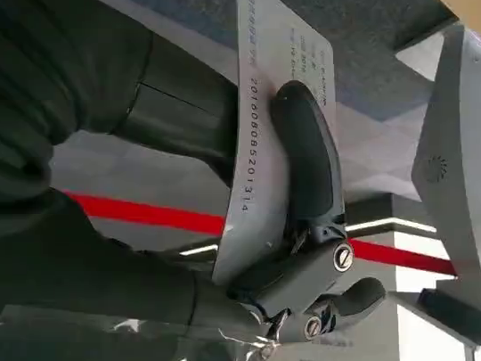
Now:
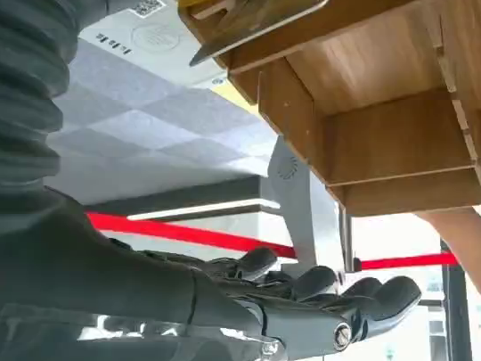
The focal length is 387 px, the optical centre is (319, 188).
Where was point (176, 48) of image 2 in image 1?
out of view
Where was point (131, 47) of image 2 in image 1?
out of view
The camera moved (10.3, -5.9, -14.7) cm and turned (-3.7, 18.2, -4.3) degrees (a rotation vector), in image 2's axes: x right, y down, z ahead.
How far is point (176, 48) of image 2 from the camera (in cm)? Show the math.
Same point in image 1: out of view, so can't triangulate
Depth by eye ≈ 25.8 cm
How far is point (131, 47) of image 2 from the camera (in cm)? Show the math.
Same point in image 1: out of view, so can't triangulate
Depth by eye ≈ 25.6 cm
